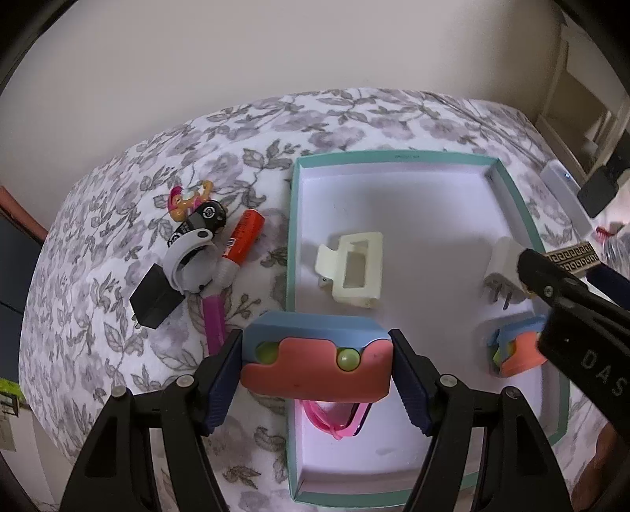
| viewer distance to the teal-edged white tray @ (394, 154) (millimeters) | 217 |
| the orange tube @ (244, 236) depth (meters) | 0.209 |
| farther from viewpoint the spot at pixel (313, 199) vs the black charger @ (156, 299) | spot at pixel (313, 199) |
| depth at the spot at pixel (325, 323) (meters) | 0.110 |
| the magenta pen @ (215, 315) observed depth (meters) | 0.194 |
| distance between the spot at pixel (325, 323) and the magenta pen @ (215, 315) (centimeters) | 12.4 |
